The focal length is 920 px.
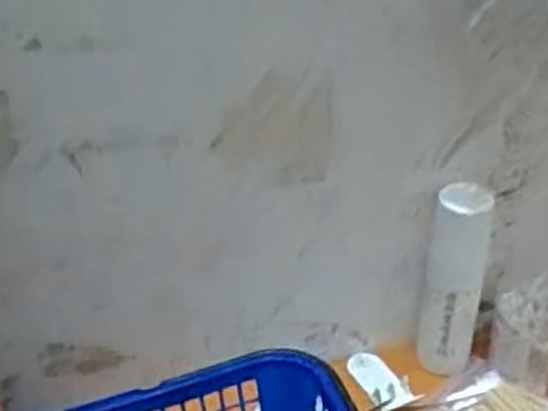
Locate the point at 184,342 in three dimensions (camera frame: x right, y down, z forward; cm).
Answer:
(-6.5, 10.0, 66.1)

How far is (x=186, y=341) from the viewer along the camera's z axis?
66.1 centimetres

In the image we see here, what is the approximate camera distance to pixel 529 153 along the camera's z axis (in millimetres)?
651

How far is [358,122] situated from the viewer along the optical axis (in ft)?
1.968

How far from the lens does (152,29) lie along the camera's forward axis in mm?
533

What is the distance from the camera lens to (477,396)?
26.18 inches

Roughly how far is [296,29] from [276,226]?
133 millimetres

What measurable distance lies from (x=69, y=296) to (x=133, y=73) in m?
0.163

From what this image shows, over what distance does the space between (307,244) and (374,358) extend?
136 millimetres

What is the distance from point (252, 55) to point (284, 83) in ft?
0.094

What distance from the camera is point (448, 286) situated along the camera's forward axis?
655 millimetres

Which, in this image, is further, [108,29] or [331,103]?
[331,103]

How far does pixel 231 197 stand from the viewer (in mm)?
604

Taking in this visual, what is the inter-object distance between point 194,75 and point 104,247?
0.128 metres

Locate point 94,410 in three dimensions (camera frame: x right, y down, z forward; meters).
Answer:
(-0.099, 0.113, 0.499)

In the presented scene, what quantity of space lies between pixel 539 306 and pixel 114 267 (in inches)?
12.33

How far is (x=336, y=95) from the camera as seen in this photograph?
591mm

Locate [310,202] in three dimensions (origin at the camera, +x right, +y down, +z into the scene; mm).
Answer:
(25, -1, 617)

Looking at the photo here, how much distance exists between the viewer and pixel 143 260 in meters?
0.619
